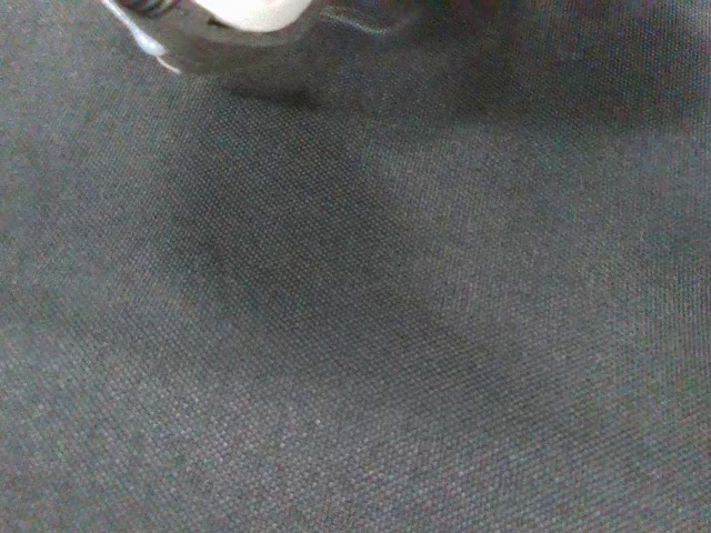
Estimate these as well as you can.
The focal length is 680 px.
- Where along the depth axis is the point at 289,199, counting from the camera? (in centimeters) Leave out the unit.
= 11.9
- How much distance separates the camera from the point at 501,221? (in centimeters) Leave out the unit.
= 11.7
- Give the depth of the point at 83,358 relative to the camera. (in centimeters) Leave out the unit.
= 10.4
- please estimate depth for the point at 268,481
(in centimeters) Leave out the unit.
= 9.6
